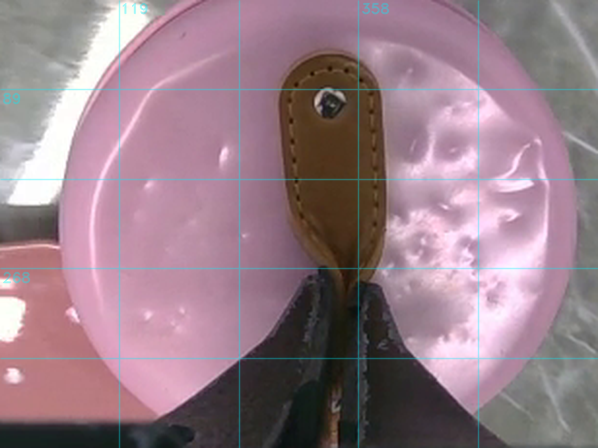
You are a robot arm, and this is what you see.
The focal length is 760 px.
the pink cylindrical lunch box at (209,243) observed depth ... 0.153 m
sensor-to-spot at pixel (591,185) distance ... 0.321 m
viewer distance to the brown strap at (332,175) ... 0.146 m
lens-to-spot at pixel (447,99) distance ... 0.144 m
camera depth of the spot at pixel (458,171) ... 0.148 m
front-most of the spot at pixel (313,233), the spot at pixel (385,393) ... The spot at pixel (385,393)
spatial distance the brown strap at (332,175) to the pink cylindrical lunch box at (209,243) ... 0.028 m
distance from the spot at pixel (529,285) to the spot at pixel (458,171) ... 0.029 m
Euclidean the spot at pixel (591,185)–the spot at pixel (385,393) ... 0.262 m
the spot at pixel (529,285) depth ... 0.155 m
